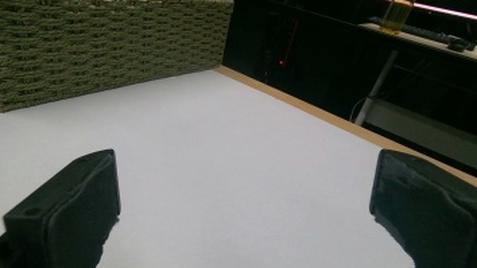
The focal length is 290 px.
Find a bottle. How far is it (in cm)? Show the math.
Pixel: (400, 4)
Endpoints: (391, 2), (410, 12)
Apparent size = √((410 - 391)² + (12 - 2)²) = 21 px
Actual size ≈ 8.0 cm
Depth = focal length · actual size / apparent size = 290 · 8.0 / 21 = 110.5 cm
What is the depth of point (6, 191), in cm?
21.7
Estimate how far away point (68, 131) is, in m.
0.297
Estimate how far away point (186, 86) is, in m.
0.455
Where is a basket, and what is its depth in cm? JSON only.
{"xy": [82, 42], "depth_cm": 33.4}
